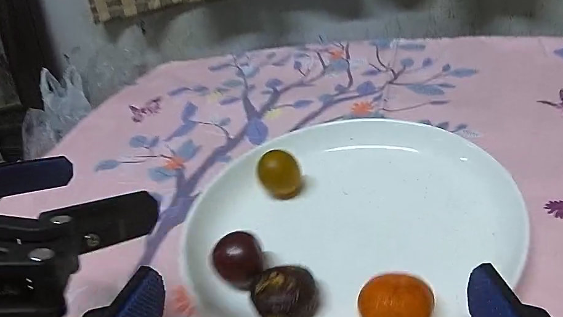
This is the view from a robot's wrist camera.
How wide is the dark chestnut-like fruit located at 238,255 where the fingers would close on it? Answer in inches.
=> about 1.4 in
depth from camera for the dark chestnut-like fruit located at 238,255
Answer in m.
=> about 0.241 m
